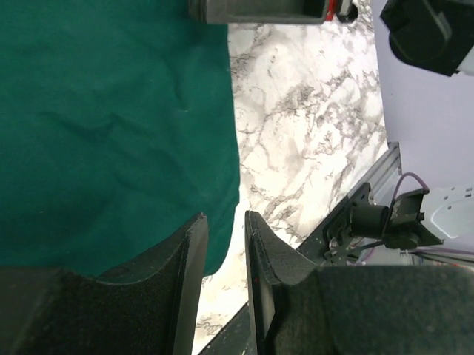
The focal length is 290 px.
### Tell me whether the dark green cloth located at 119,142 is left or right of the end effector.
Left

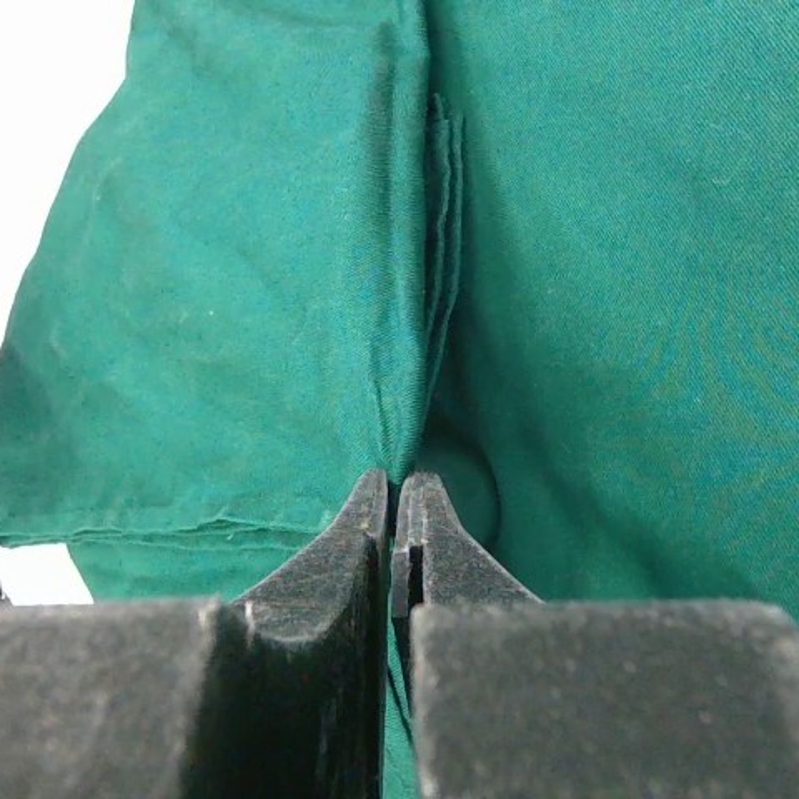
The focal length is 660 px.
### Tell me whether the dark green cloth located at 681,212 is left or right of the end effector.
Right

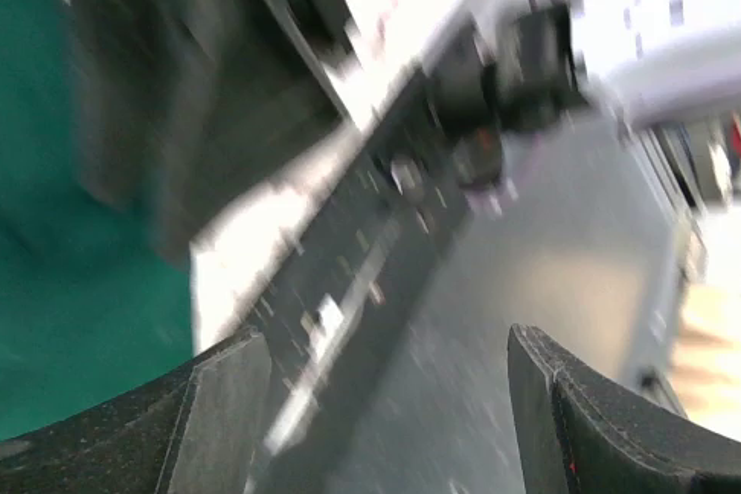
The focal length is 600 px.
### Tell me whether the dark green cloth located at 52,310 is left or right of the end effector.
Left

